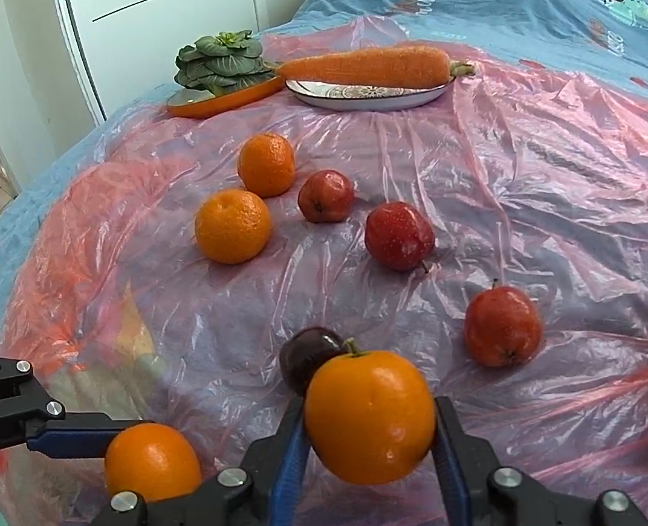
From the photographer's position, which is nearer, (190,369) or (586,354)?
(586,354)

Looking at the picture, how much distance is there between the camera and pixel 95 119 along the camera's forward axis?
82.9 cm

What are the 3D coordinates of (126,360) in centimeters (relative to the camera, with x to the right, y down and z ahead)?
(-10.5, 4.7, 17.0)

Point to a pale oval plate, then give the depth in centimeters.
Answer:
[368,97], 34.5 centimeters

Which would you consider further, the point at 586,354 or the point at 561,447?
the point at 586,354

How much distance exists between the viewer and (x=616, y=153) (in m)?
0.22

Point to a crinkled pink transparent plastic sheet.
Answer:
[561, 195]

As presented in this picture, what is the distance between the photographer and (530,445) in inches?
4.22

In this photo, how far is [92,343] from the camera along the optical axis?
0.18 m

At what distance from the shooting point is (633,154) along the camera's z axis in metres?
0.22

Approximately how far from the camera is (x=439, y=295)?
16.5 cm

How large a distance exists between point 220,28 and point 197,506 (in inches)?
53.72

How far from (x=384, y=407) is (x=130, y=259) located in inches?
7.95

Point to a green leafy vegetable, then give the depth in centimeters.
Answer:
(222,61), 40.8 centimeters

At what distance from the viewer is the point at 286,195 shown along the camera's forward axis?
25.0cm

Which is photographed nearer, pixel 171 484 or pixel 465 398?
pixel 171 484

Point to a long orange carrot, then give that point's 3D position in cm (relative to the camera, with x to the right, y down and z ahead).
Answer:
[368, 67], at (4.0, -20.6, 34.9)

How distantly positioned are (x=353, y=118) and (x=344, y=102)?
30 millimetres

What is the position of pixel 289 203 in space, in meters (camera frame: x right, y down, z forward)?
(-0.022, -0.039, 0.240)

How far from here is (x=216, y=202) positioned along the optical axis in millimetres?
206

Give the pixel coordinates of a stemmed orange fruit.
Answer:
(371, 416)

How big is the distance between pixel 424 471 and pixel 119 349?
16.3 cm
